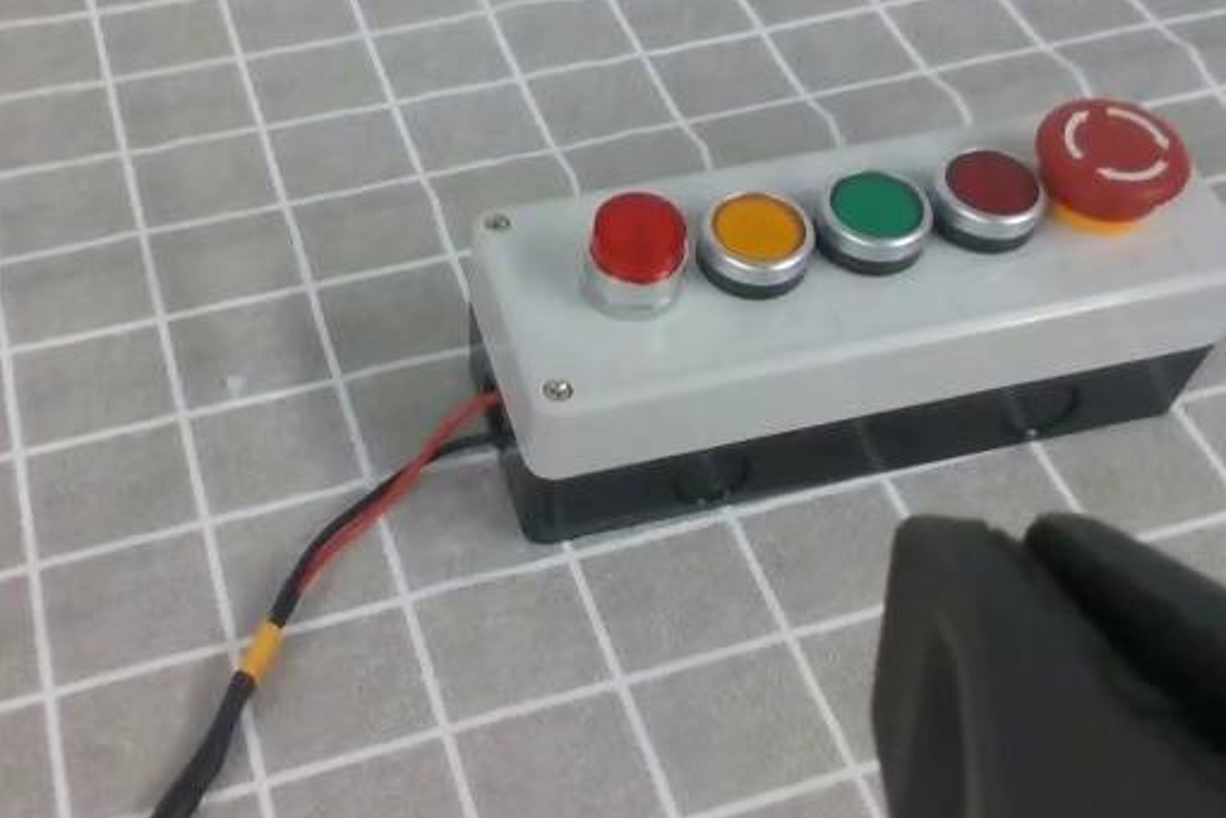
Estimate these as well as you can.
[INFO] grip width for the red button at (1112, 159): 38 mm
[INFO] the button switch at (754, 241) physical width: 28 mm
